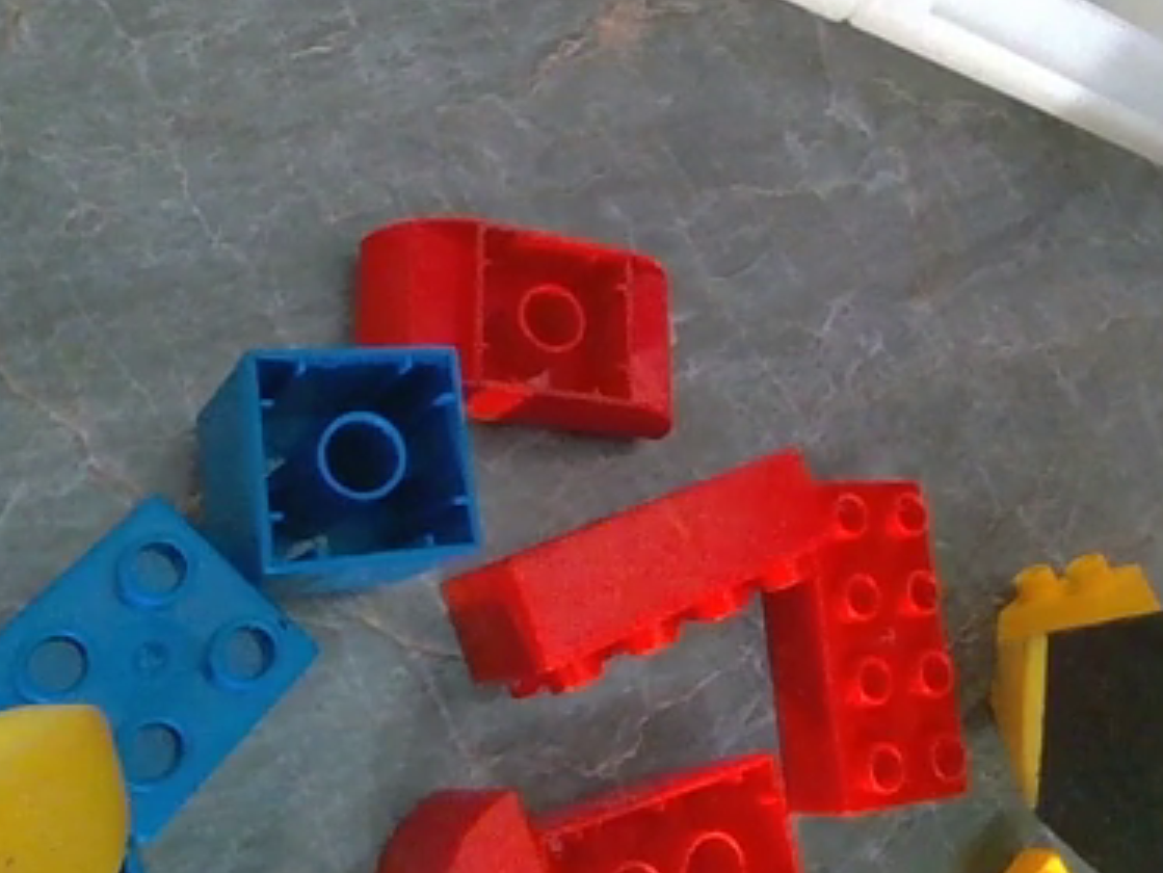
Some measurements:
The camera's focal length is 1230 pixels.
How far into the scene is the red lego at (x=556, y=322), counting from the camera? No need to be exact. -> Close to 0.23 metres.
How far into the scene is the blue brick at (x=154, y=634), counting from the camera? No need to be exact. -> Close to 0.16 metres.
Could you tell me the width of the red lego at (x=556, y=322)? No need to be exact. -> The red lego at (x=556, y=322): about 0.04 metres.
